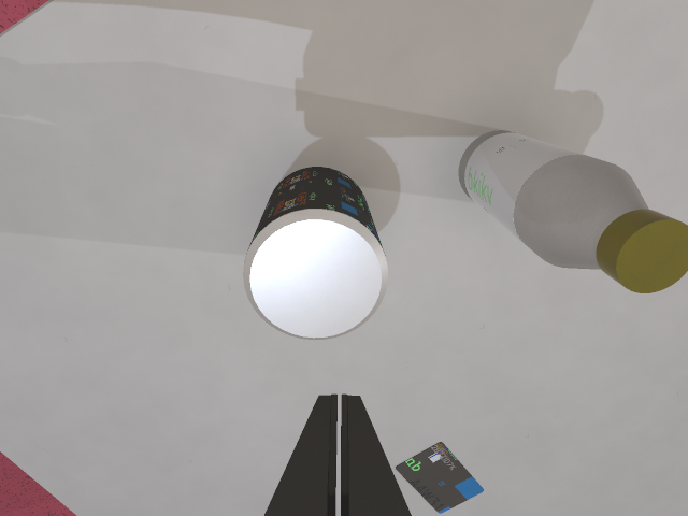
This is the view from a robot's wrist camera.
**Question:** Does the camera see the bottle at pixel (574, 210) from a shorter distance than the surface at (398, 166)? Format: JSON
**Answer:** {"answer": true}

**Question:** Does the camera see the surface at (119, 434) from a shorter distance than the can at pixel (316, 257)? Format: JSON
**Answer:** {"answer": false}

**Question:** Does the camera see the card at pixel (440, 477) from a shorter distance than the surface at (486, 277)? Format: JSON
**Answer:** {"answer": false}

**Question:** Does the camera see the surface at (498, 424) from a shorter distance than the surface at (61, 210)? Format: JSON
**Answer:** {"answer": false}

